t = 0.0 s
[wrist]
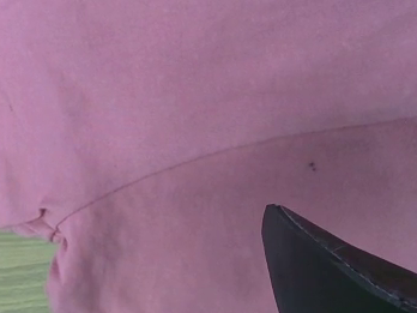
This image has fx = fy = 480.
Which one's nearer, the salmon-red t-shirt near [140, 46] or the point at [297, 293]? point at [297, 293]
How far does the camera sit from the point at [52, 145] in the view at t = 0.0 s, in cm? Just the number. 23
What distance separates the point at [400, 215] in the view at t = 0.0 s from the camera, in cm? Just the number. 19
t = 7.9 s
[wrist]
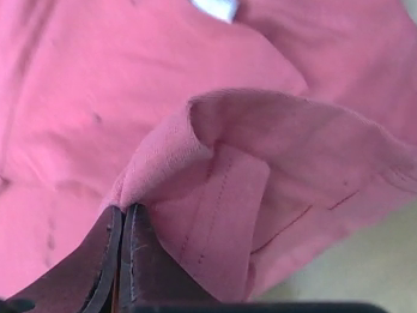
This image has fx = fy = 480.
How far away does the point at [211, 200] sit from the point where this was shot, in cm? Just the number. 15
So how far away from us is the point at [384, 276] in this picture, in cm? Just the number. 26
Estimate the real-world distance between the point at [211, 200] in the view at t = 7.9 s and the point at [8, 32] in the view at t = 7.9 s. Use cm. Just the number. 27
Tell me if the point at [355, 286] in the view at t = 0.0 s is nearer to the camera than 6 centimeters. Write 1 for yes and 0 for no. 0
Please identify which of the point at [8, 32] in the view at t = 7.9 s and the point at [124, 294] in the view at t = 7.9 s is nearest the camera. point at [124, 294] in the view at t = 7.9 s
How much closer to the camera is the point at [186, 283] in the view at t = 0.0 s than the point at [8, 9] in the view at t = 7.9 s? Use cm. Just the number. 12
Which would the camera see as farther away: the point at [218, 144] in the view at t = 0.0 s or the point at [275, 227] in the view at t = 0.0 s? point at [218, 144] in the view at t = 0.0 s
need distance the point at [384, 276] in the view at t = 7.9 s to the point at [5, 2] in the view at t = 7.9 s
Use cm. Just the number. 31
